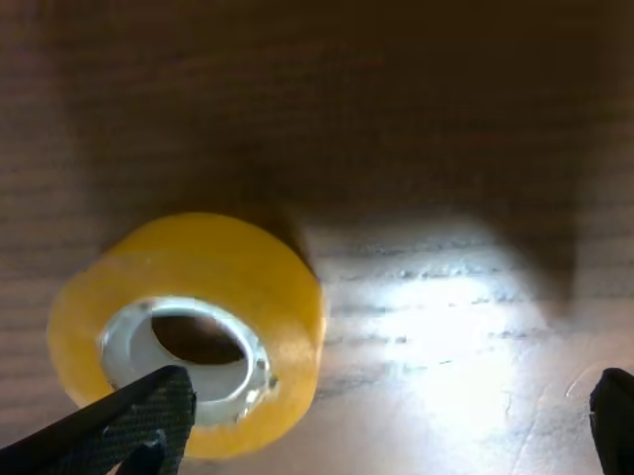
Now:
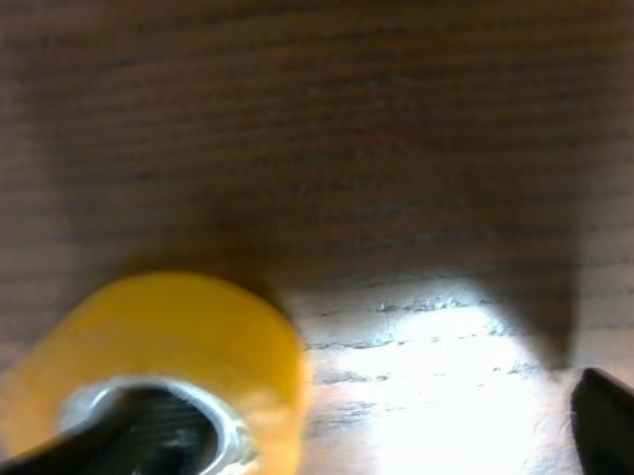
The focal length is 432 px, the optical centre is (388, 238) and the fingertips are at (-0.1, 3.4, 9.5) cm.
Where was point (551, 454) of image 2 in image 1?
[557, 416]
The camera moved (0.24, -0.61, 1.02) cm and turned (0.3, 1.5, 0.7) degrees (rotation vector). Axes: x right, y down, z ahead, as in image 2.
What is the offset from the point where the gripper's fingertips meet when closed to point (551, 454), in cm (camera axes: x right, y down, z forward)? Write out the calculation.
In image 1: (557, 416)
Lens distortion: small
Corrected for the turn = (557, 416) rotated by (-0.3, -1.5, -0.7) degrees = (547, 415)
Disparity in y = 415 − 454 = -39 px
Pixels from centre = 415 − 238 = 177 px
Depth = (focal length × move down − pixels from centre × move ahead) / disparity = (432 × (-0.61) − 177 × 1.02) / (-39) = (-263.52 − 180.54) / (-39) = -444.06 / (-39) = 11.4 cm
Right of the camera = (x − centre x) × depth / focal length = (551 − 388) × 11.4 / 432 = 4.3 cm
Down from the camera = (y − centre y) × depth / focal length = (454 − 238) × 11.4 / 432 = 5.7 cm
Offset = (right, down, depth) − fingertips = (4.3, 5.7, 11.4) − (-0.1, 3.4, 9.5) = (4.4, 2.3, 1.9) cm
Is that point where the fingertips would close? no
